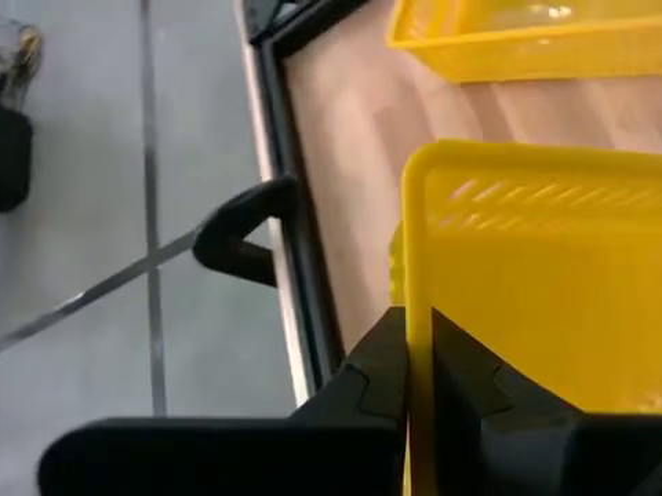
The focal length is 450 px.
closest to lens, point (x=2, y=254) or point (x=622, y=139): point (x=622, y=139)
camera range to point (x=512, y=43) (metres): 0.208
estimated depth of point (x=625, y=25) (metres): 0.172
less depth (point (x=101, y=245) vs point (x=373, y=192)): point (x=373, y=192)
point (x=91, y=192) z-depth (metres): 2.251
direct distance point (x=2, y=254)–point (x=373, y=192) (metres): 2.965
